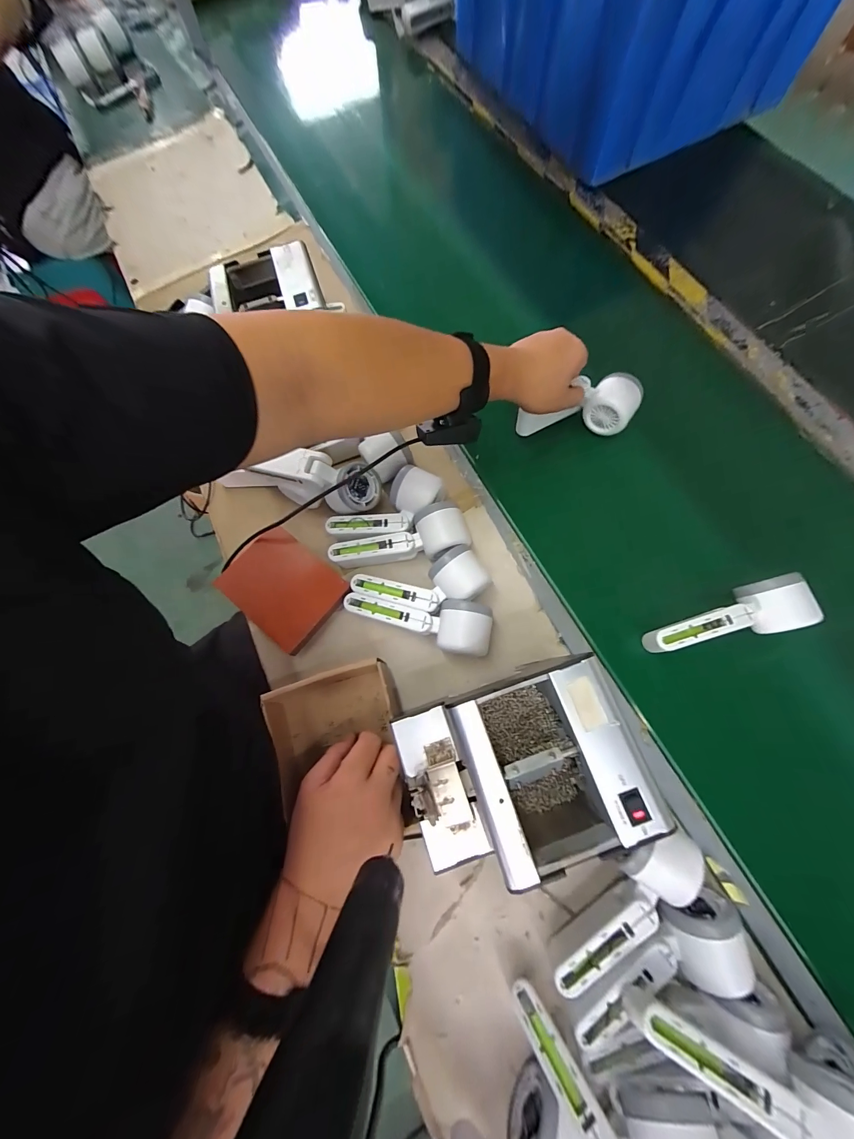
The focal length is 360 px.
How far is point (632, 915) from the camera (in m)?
0.298
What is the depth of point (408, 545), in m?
0.406
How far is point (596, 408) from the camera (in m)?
0.452
